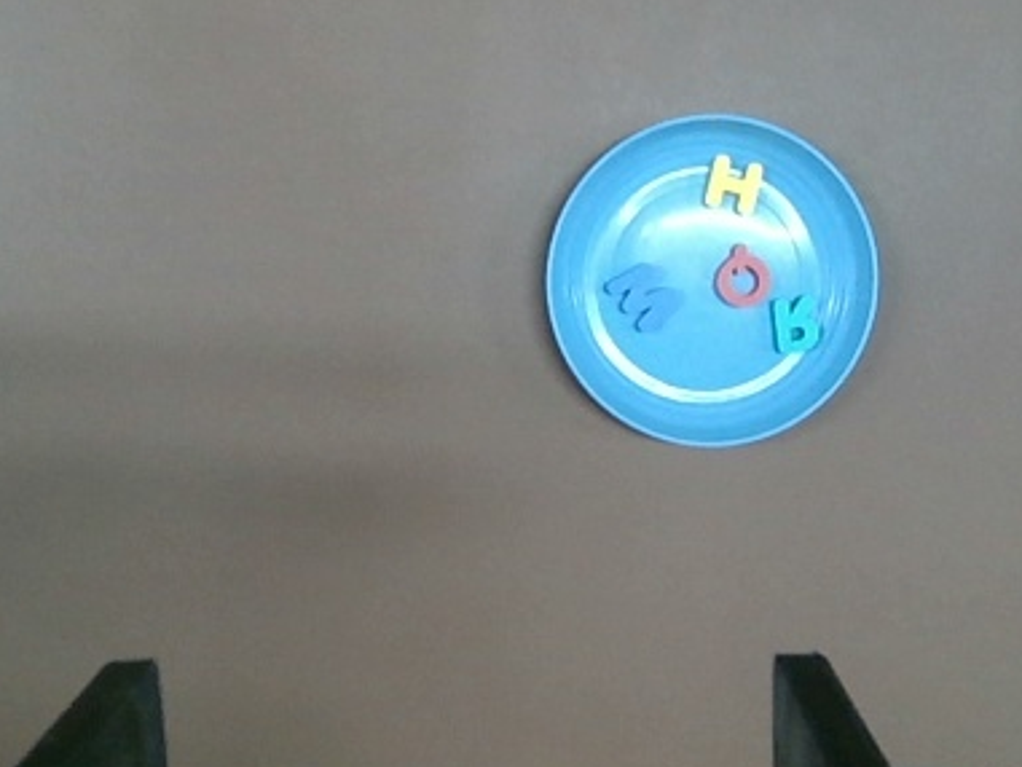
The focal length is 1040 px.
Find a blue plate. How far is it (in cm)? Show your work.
Location: (714, 261)
Edges: (713, 116), (713, 446)
Span in the image = 446 - 116 = 330 px
Physical span ≈ 19.7 cm
Distance = focal length · physical span / span in the image = 1040 · 19.7 / 330 = 62.1 cm
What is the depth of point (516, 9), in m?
0.63
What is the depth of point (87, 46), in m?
0.63
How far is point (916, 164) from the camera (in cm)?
63.5
